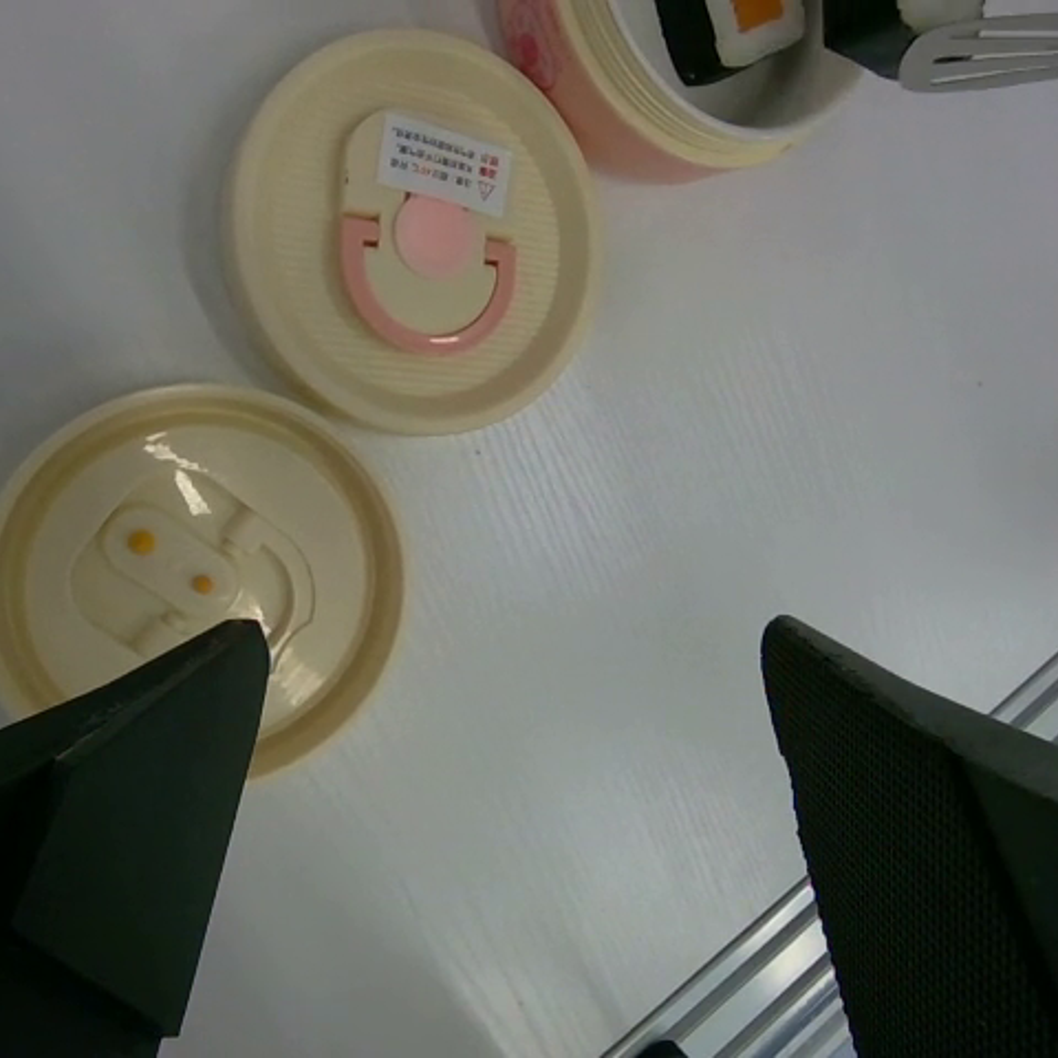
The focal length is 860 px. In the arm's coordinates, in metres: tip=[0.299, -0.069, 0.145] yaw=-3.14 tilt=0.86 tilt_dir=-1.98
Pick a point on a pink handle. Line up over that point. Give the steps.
Pink handle: at (360, 230)
Where the gripper would land: (339, 558)
Gap right in the image ≈ 0.005 m
Gap up in the image ≈ 0.094 m
Image right, in the arm's axes = (cos(yaw), sin(yaw)) = (cos(-3.14), sin(-3.14)) = (-1.000, -0.002)
Image up, in the arm's axes = (-sin(yaw), cos(yaw)) = (0.002, -1.000)
Move = gap right × image right + gap up × image up = 0.005 × (-1.000, -0.002) + 0.094 × (0.002, -1.000) = (-0.005, -0.094) m
Goal = tip + move = (0.299, -0.069) + (-0.005, -0.094) = (0.294, -0.163) m
Length of the move = √((-0.005)² + (-0.094)²) = 0.094 m
Already lined up (within 0.02 m)? 0.094 ≥ 0.02, so no
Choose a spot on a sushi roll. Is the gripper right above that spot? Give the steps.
Sushi roll: at (717, 38)
Where the gripper would land: (339, 558)
Gap right in the image ≈ 0.113 m
Gap up in the image ≈ 0.158 m
Image right, in the arm's axes = (cos(yaw), sin(yaw)) = (cos(-3.14), sin(-3.14)) = (-1.000, -0.002)
Image up, in the arm's axes = (-sin(yaw), cos(yaw)) = (0.002, -1.000)
Move = gap right × image right + gap up × image up = 0.113 × (-1.000, -0.002) + 0.158 × (0.002, -1.000) = (-0.113, -0.158) m
Goal = tip + move = (0.299, -0.069) + (-0.113, -0.158) = (0.186, -0.227) m
Length of the move = √((-0.113)² + (-0.158)²) = 0.194 m
Lined up (within 0.02 m)? 0.194 ≥ 0.02, so no
